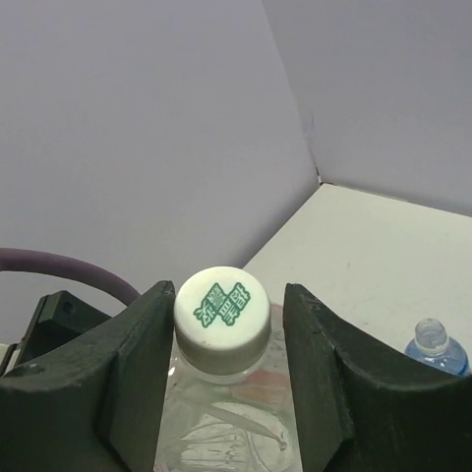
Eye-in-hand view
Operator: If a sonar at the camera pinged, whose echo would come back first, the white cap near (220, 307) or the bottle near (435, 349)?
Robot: the white cap
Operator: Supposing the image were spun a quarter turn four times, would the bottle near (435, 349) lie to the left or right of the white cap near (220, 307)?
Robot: right
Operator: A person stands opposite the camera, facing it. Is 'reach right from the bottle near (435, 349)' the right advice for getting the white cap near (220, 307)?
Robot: yes
